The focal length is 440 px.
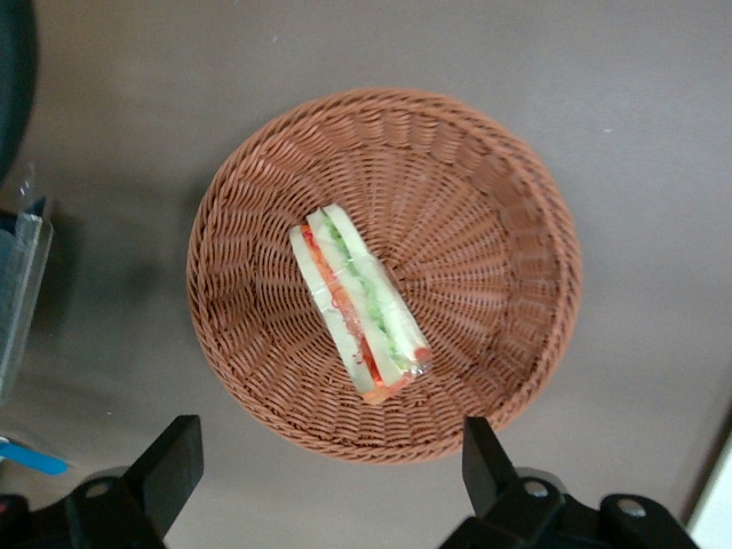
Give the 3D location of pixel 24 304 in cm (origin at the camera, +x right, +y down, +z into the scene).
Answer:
(-24.5, 1.7, 31.3)

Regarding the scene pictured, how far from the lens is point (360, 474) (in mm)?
440

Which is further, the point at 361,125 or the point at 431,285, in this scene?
the point at 431,285

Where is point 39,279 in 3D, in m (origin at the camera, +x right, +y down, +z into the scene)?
(-0.237, -0.001, 0.317)

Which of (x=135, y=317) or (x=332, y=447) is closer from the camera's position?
(x=332, y=447)

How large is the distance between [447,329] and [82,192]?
33.3cm

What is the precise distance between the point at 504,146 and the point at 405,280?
128 millimetres

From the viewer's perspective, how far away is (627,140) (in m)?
0.346

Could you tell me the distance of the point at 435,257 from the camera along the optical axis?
0.357 meters

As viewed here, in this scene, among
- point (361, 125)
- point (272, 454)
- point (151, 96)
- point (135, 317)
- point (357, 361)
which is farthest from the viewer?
point (272, 454)

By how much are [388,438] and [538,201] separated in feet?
0.741

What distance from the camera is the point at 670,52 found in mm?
328

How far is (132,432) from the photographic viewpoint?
1.443 feet

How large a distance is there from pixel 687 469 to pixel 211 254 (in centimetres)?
47.7

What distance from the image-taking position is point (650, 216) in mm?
360

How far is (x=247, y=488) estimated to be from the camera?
1.483 feet

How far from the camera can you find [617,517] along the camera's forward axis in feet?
0.302
